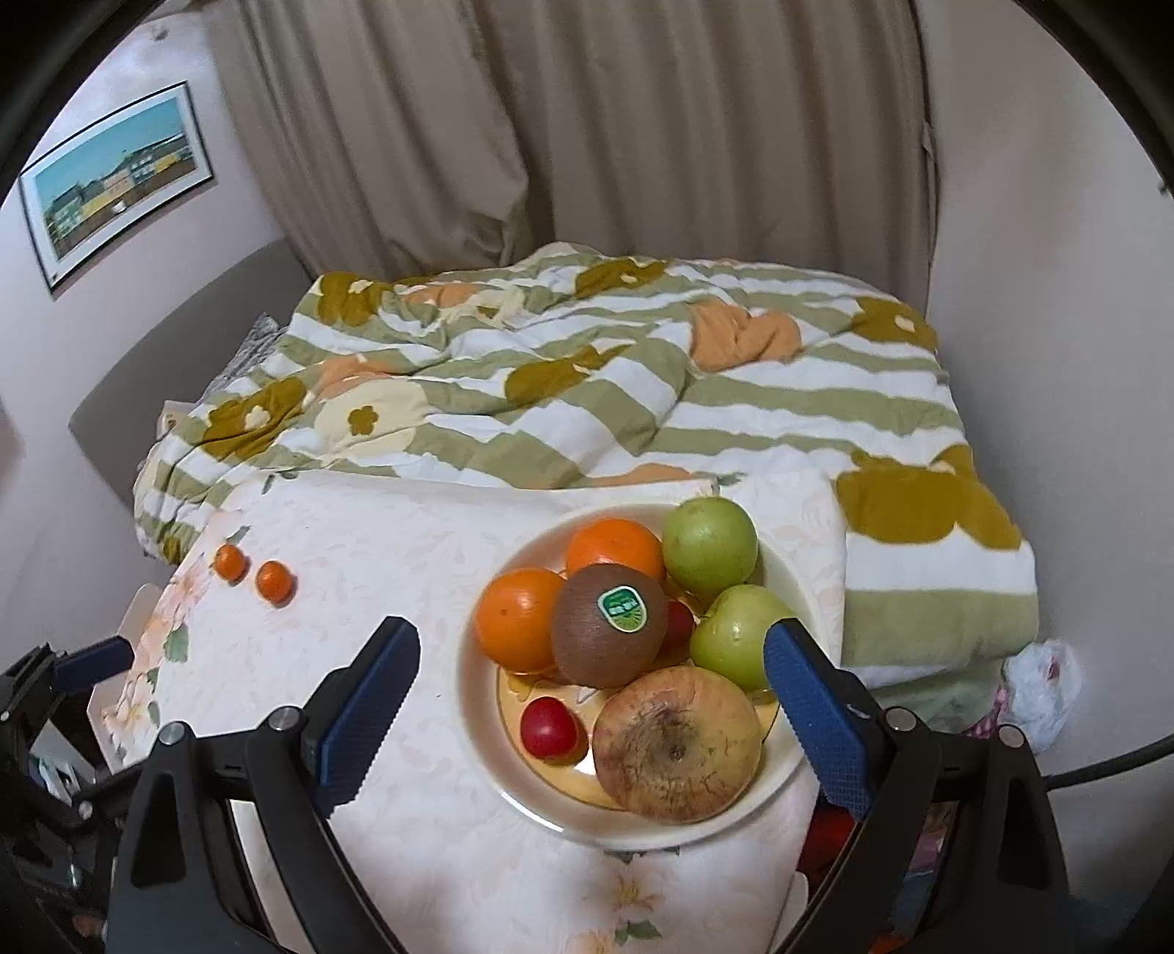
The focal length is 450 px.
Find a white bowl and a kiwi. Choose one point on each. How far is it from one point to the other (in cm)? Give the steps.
White bowl: pixel (585, 823), depth ≈ 17.0 cm
Kiwi: pixel (609, 624), depth ≈ 18.3 cm
Offset across the image ≈ 9.8 cm
Depth offset = 18.3 − 17.0 = 1.3 cm
Distance = √(offset across the image² + depth offset²) = √(9.8² + 1.3²) = 9.9 cm
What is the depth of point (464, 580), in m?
0.31
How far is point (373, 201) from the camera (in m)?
1.11
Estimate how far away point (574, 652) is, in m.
0.18
